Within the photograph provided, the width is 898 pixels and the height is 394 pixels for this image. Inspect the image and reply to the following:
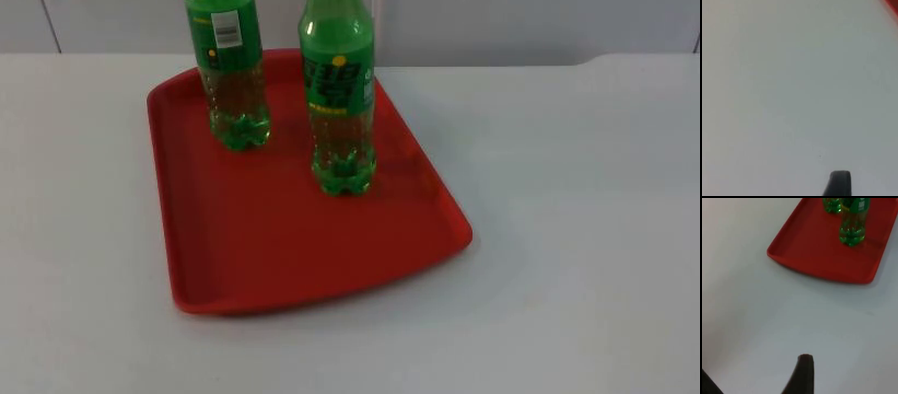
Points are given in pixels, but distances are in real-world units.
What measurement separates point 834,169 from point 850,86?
0.13 m

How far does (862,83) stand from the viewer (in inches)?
20.27

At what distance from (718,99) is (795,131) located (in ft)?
0.43

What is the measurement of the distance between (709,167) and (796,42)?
0.791 ft

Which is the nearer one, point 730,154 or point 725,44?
point 730,154

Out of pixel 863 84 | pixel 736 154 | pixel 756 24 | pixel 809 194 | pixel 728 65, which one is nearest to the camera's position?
pixel 809 194

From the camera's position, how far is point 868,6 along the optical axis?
0.62m

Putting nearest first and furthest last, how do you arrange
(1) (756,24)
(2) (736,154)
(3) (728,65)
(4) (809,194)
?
(4) (809,194), (2) (736,154), (3) (728,65), (1) (756,24)

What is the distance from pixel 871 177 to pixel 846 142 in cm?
5.6

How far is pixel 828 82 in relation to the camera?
1.722ft

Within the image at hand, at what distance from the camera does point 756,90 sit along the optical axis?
21.13 inches

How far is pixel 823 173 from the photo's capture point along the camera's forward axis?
0.43m

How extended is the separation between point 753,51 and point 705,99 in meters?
0.11

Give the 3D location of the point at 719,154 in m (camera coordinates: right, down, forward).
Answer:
(-0.101, 0.071, 0.476)

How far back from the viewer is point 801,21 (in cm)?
62.5

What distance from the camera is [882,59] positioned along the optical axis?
53.9cm

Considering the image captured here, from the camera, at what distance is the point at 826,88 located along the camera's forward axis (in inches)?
20.43

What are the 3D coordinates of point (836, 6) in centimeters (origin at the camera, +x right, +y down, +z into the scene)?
(6.5, -16.2, 63.8)

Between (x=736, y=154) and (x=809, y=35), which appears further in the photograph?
(x=809, y=35)

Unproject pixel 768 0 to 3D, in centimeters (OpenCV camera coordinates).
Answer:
(-5.8, -18.0, 67.8)

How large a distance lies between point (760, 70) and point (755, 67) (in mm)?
13

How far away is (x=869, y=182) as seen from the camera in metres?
0.42
